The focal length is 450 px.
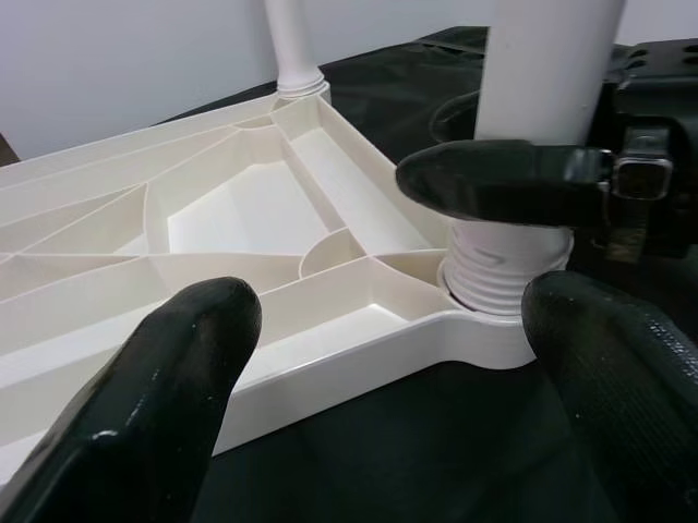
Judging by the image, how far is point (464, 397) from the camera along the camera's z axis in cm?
19.4

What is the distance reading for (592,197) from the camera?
0.381ft

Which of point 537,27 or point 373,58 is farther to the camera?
point 373,58

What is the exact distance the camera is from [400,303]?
218 millimetres

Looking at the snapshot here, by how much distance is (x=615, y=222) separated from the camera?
11.9cm

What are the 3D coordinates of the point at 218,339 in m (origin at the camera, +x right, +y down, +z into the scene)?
(-0.024, 0.014, 0.079)

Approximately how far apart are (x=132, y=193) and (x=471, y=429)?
0.955 feet

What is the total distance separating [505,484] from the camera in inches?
6.56

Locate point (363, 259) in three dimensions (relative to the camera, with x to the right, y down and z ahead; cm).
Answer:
(0.6, 0.0, 22.0)

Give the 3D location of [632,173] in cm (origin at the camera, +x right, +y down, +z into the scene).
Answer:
(6.9, -2.1, 10.9)

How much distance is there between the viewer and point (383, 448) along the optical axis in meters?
0.18

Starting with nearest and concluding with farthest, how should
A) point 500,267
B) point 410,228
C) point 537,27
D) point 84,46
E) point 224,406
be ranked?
point 224,406
point 537,27
point 500,267
point 410,228
point 84,46

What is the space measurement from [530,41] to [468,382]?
0.458 feet

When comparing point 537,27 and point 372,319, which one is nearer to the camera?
point 537,27

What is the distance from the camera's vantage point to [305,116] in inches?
15.41

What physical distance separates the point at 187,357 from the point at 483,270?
0.458ft

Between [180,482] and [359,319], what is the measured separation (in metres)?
0.16

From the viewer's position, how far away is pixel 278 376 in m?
0.18

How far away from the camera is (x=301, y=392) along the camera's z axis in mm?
187

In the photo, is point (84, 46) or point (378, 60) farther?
point (378, 60)

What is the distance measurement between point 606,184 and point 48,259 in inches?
11.93

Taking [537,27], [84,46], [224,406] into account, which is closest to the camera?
[224,406]
